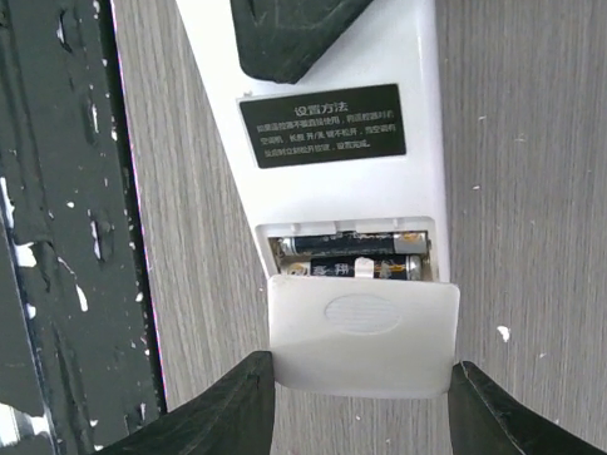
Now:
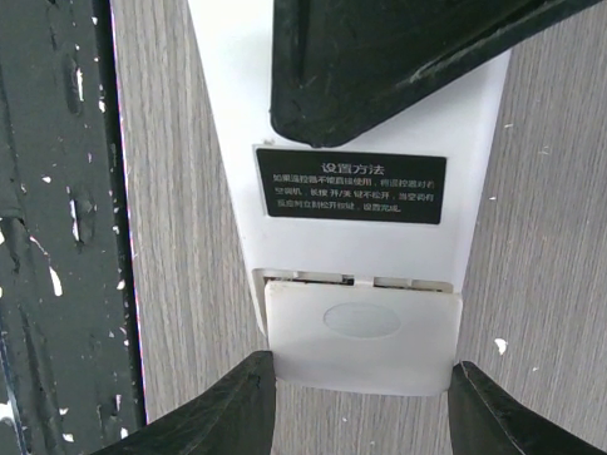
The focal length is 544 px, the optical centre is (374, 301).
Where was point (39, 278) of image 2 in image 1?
[67, 296]
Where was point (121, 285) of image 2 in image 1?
[139, 297]
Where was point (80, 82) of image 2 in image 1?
[95, 116]
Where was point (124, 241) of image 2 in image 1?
[140, 256]
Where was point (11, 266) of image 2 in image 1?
[43, 286]
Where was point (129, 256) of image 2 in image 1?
[145, 269]
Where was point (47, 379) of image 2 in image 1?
[77, 391]
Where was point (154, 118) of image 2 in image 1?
[160, 141]
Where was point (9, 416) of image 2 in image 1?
[45, 430]
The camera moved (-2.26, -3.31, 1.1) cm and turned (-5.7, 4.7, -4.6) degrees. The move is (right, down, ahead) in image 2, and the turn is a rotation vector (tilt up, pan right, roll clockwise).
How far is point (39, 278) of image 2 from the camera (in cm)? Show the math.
Same point in image 1: (67, 296)
Lens distortion: small
Without the rotation = (67, 296) rotated by (5.7, -4.7, 4.6) degrees = (6, 212)
Shift in y = 212 - 278 = -66 px
Pixels from centre = 212 - 301 = -89 px
Depth = (focal length × move down - pixels from centre × move ahead) / shift = (544 × (-3.31) - (-89) × 1.1) / (-66) = (-1800.64 - (-97.9)) / (-66) = -1702.74 / (-66) = 25.8 cm
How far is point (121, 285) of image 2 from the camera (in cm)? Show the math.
Same point in image 1: (139, 297)
Lens distortion: small
Without the rotation = (139, 297) rotated by (5.7, -4.7, 4.6) degrees = (85, 220)
Shift in y = 220 - 285 = -65 px
Pixels from centre = 220 - 301 = -81 px
Depth = (focal length × move down - pixels from centre × move ahead) / shift = (544 × (-3.31) - (-81) × 1.1) / (-65) = (-1800.64 - (-89.1)) / (-65) = -1711.54 / (-65) = 26.3 cm
